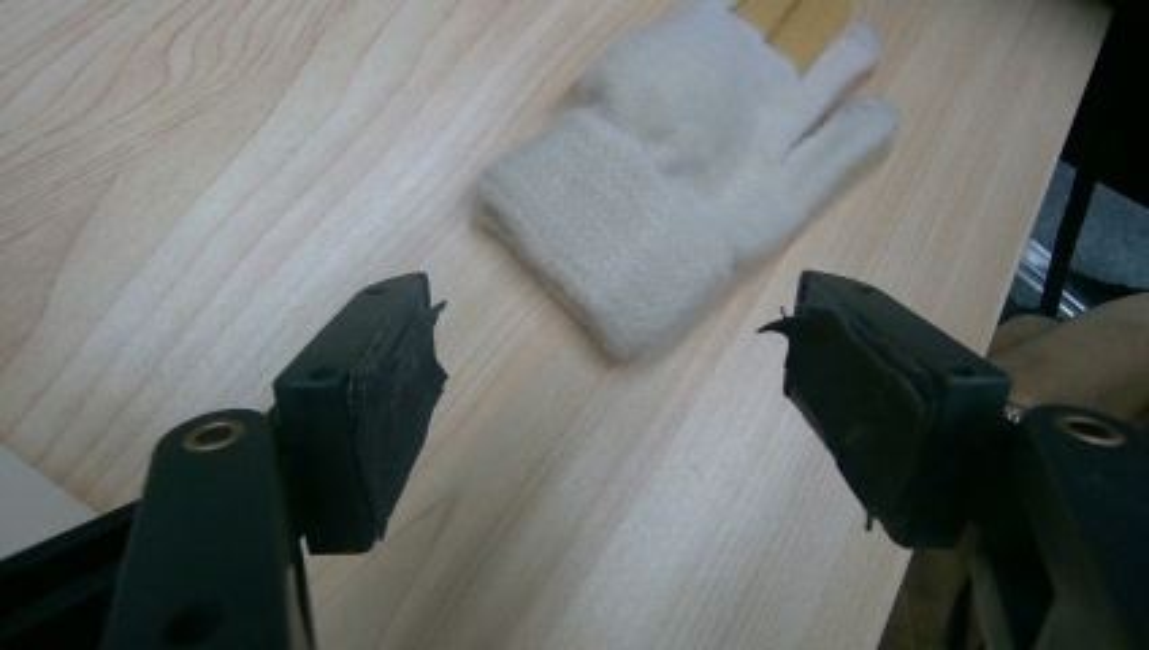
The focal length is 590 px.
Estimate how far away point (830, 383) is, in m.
0.093
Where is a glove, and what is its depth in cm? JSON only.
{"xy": [676, 177], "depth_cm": 19.1}
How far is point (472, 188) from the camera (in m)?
0.193
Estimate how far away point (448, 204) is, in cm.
18.9
